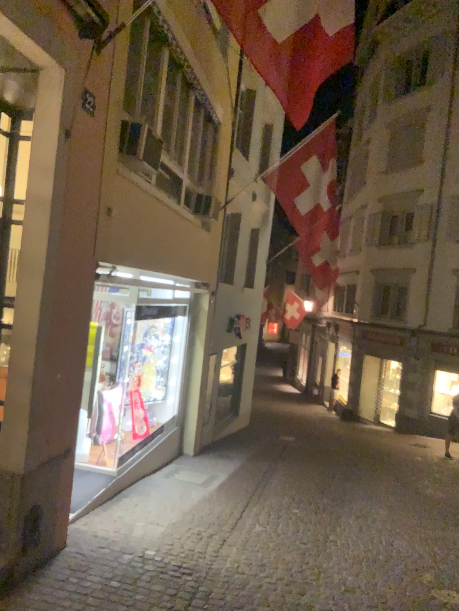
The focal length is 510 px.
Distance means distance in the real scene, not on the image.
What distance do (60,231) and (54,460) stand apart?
1.73 meters

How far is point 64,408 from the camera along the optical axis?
3.91 metres

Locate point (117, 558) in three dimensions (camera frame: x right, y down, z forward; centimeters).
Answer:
(-88, 204, 403)

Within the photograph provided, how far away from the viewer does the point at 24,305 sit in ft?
11.7

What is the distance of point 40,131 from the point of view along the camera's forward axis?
355 centimetres

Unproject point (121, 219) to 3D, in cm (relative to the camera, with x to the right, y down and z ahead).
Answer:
(-99, -73, 474)

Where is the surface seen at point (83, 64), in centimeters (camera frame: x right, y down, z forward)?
(-103, -167, 365)

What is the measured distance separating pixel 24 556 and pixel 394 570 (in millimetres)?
3032

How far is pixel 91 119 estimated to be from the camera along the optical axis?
3.86 meters

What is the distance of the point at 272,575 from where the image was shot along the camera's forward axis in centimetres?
411

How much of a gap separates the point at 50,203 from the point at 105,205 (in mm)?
1009

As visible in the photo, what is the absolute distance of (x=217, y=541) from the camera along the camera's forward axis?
4652mm

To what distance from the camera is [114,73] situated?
13.8 feet

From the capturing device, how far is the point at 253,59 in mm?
3639

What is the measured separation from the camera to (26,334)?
3.56 metres
